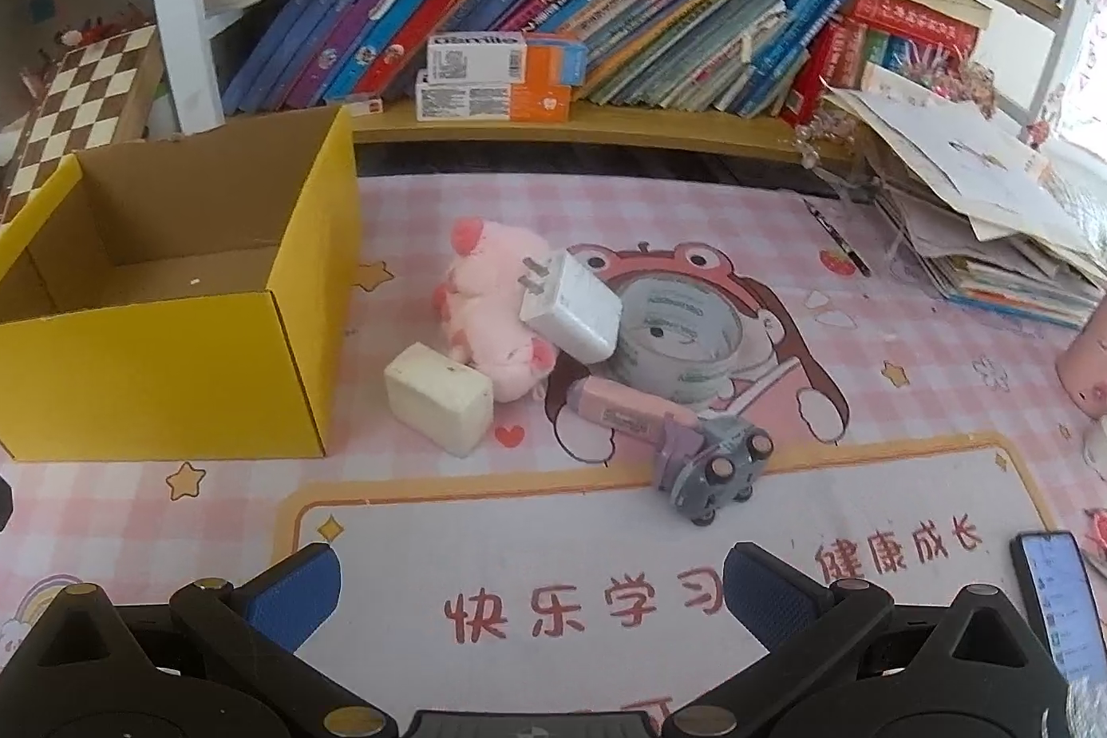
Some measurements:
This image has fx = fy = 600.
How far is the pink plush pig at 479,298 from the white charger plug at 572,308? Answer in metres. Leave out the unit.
0.053
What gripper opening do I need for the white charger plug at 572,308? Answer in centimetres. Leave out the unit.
6.0
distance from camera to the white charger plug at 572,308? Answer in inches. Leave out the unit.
12.0
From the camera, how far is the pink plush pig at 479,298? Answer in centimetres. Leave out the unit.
32.1
